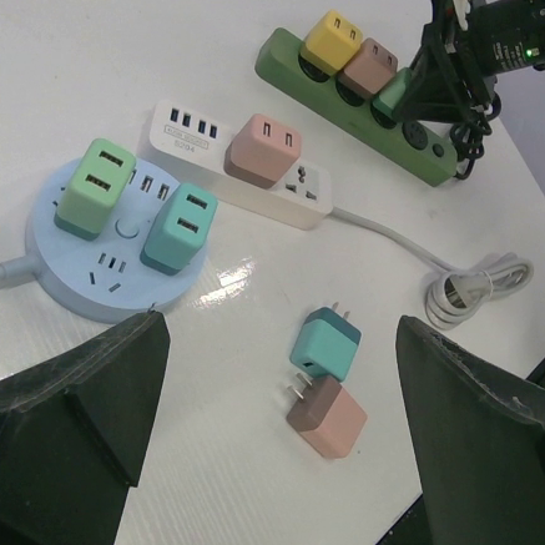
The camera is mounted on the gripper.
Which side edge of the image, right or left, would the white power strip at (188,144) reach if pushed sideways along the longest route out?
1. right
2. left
1.
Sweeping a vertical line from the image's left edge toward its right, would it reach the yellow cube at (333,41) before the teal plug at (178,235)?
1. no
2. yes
1.
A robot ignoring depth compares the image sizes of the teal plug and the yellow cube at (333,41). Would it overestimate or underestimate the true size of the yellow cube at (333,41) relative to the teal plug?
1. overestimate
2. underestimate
2.
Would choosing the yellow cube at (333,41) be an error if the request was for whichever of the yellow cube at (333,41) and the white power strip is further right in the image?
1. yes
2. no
2.
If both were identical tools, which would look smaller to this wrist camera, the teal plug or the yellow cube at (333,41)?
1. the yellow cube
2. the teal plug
1.
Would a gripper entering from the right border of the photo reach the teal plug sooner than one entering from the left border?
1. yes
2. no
2.
